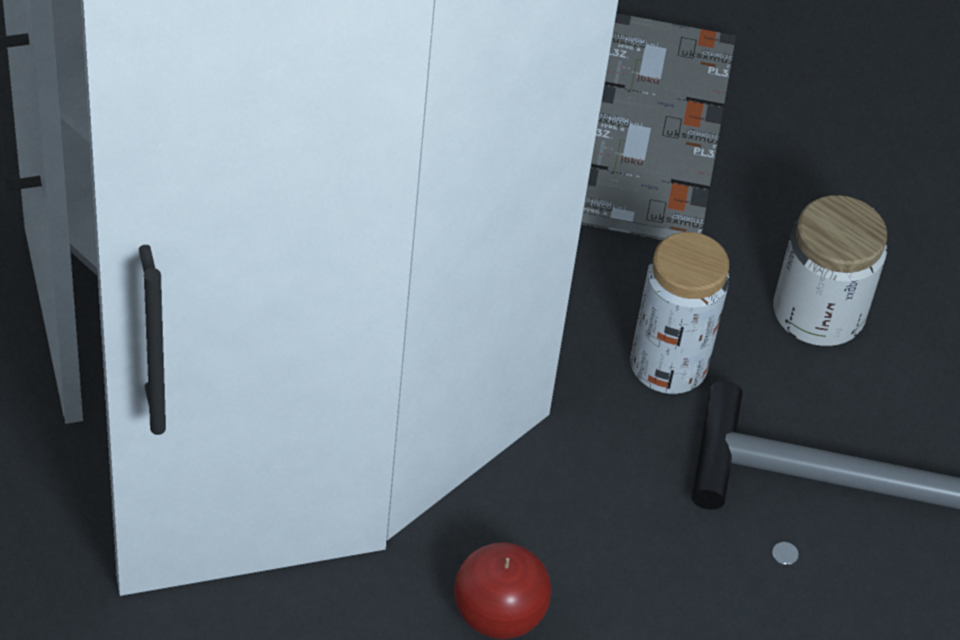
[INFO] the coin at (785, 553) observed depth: 2.05m
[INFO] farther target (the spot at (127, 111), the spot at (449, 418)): The spot at (449, 418)
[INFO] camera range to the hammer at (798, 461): 2.08m
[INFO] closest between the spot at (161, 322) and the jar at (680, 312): The spot at (161, 322)
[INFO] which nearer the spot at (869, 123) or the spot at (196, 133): The spot at (196, 133)
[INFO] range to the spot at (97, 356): 2.11m
